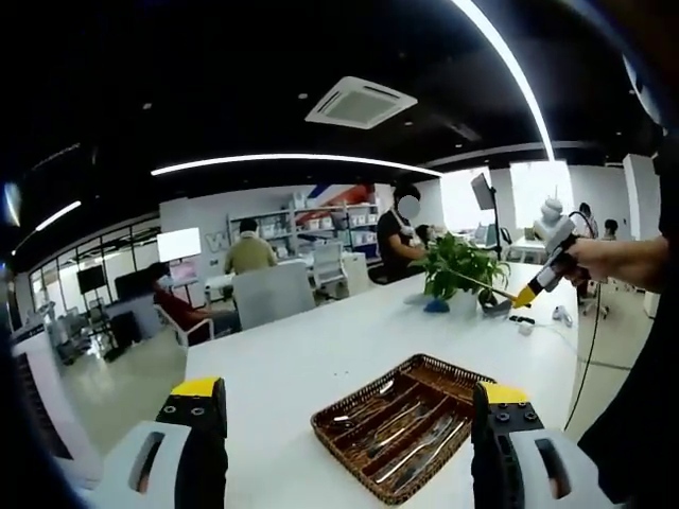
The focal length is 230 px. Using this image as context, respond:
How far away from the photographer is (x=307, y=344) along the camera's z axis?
2.732 ft

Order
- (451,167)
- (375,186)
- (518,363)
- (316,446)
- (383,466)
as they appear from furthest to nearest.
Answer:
(375,186)
(451,167)
(518,363)
(316,446)
(383,466)

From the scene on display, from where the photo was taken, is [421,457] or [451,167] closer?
[421,457]

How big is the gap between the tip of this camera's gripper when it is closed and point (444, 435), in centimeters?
39.1

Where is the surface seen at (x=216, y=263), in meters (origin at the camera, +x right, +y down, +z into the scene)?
(-3.285, -0.326, 4.706)

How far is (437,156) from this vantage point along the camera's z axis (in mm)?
4646

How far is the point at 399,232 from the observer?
175.3 centimetres

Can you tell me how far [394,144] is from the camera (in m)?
3.95

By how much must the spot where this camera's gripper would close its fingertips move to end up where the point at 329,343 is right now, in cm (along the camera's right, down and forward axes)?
(-8.7, 20.0, 70.0)

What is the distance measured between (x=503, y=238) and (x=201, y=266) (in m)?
6.29

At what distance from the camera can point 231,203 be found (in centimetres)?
472.6

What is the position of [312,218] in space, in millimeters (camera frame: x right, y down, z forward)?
(-1047, -1496, 5597)

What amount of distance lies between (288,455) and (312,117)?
8.971 feet

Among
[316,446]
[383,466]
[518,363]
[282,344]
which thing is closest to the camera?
[383,466]

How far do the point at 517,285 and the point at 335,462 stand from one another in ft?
4.29

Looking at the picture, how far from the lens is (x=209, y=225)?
4519 millimetres

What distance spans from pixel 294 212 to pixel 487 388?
18.280ft

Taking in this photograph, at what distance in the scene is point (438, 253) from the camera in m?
0.86

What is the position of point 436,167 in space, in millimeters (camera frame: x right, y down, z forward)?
(2343, -3087, 5451)

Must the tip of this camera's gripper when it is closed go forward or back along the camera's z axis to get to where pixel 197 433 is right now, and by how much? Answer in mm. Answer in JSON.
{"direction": "back", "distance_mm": 73}

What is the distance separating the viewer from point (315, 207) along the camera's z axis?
5.61 meters

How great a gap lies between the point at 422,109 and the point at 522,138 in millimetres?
2445

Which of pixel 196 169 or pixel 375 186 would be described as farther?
pixel 375 186

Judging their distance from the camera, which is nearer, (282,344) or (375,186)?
(282,344)

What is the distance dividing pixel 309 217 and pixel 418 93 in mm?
4124

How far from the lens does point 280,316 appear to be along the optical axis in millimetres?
1220

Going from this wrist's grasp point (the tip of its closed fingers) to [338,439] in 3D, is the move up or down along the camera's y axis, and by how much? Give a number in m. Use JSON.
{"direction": "down", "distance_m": 0.254}
